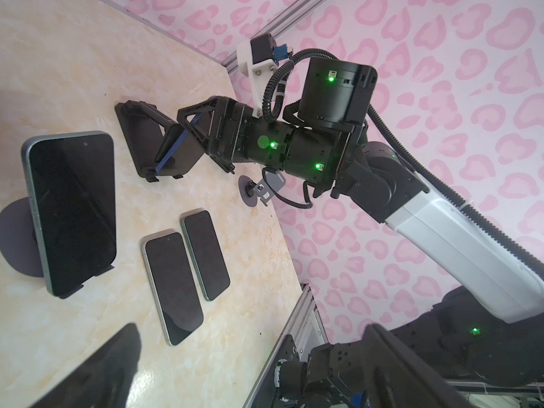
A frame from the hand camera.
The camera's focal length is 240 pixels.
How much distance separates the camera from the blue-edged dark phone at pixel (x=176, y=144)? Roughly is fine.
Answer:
326 millimetres.
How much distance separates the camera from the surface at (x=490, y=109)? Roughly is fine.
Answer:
576 millimetres.
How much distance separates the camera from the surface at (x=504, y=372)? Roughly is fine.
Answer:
283 millimetres.
